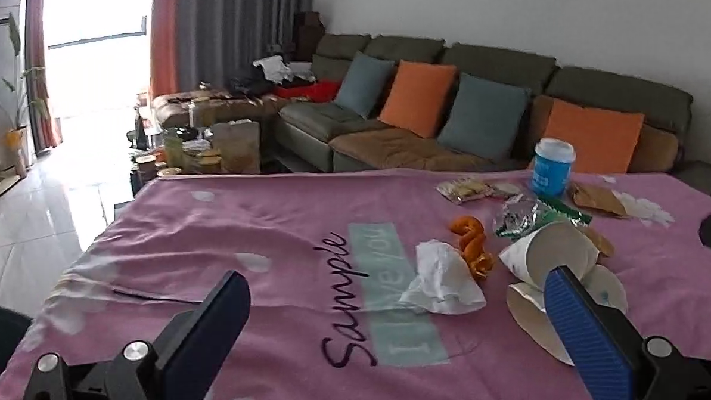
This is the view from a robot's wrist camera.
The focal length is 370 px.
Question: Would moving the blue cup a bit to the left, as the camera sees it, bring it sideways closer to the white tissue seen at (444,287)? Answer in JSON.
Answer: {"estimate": "yes"}

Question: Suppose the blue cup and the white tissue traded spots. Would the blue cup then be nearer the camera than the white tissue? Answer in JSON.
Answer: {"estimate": "yes"}

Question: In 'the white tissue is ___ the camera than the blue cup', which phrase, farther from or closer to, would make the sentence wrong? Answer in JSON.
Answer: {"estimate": "farther from"}

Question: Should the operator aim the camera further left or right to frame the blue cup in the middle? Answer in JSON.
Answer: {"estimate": "right"}

